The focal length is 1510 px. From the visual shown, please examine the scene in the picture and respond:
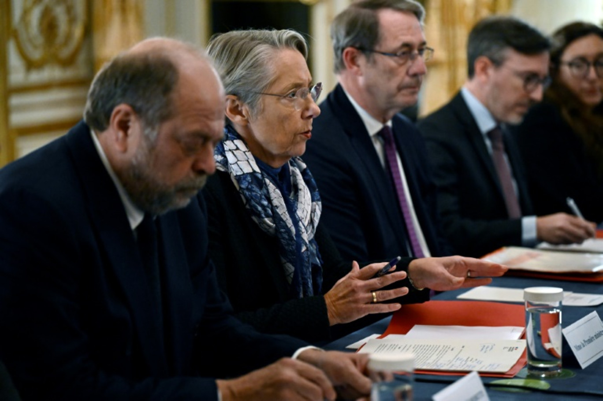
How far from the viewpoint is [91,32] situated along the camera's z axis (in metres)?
11.7

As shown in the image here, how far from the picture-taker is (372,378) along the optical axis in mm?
2825

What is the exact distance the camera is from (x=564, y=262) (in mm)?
5926

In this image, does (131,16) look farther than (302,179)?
Yes

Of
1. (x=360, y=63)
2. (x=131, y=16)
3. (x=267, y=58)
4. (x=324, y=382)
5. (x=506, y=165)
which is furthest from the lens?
(x=131, y=16)

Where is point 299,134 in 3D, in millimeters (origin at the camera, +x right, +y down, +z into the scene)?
(-5, -202, 4594)

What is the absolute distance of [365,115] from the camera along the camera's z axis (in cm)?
649

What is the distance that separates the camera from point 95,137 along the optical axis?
3.20 m

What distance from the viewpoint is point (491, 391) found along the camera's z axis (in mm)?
3329

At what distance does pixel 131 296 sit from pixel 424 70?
12.7 feet

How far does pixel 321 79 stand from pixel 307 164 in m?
8.32

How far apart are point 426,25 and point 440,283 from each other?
33.9 ft

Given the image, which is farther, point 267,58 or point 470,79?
point 470,79

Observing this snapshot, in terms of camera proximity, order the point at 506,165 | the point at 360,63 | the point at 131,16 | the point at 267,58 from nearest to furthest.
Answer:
the point at 267,58 < the point at 360,63 < the point at 506,165 < the point at 131,16

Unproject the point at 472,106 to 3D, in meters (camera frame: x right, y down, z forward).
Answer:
(0.91, -0.50, 8.04)

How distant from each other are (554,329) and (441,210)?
150 inches

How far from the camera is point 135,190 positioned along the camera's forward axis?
3201 millimetres

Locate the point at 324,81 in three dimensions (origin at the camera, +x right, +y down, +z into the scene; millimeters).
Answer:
(213, -1116, 14170)

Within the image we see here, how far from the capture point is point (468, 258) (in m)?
4.42

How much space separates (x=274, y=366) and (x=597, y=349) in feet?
3.79

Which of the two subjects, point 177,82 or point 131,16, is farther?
point 131,16

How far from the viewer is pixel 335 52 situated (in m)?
6.82

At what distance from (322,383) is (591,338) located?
1.09 m
